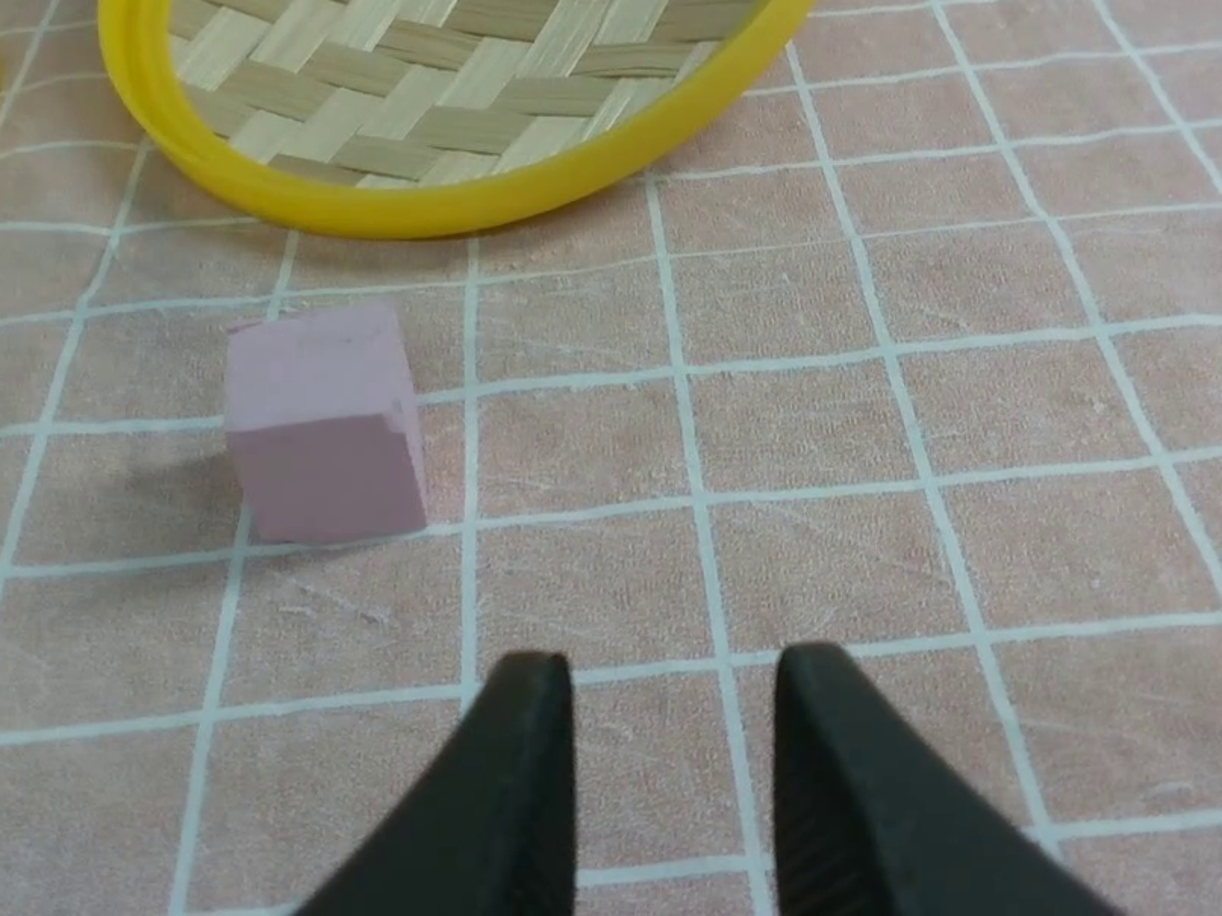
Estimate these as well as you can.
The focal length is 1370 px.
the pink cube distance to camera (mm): 264
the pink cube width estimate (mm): 36
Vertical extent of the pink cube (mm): 34
